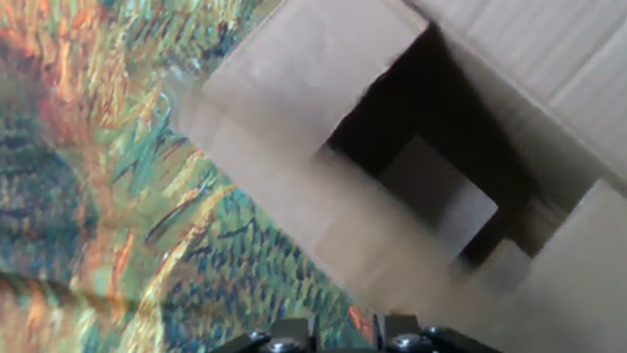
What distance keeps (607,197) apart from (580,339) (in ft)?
0.178

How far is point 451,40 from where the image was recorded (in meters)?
0.267

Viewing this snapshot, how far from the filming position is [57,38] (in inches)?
17.87

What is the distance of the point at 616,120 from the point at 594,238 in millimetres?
46

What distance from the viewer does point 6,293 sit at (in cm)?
44.6

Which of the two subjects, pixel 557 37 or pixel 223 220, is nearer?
pixel 557 37

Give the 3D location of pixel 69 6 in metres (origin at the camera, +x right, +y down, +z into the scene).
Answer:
(-0.164, -0.115, 0.454)

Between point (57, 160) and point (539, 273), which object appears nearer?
point (539, 273)

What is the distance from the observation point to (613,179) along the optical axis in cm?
25.3

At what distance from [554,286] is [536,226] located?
0.152m

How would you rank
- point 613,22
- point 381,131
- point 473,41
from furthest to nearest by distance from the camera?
point 381,131 → point 473,41 → point 613,22

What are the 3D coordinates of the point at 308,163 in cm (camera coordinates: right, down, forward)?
(-0.2, -0.5, 25.9)

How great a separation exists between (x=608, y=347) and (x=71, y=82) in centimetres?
35.9

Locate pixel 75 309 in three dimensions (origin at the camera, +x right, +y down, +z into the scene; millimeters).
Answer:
(-151, 84, 439)

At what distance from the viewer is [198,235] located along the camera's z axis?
0.431 m

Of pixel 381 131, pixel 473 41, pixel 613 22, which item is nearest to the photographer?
pixel 613 22

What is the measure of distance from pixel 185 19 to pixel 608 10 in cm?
28.2

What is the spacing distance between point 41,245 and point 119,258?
0.171 feet

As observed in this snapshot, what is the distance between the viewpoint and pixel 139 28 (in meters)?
0.443

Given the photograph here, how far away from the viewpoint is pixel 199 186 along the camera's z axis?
0.434 meters

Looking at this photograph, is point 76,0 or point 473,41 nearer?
point 473,41

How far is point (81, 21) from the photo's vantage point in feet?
1.483

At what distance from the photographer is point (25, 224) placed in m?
0.446
